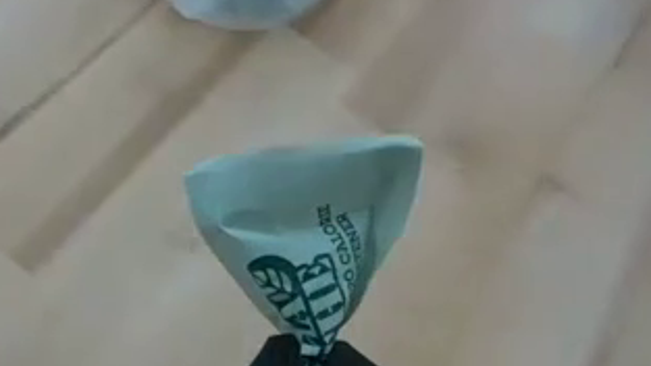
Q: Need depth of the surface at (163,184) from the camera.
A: 263 mm
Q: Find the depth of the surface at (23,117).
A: 258 mm
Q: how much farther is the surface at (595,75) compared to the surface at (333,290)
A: 264 mm
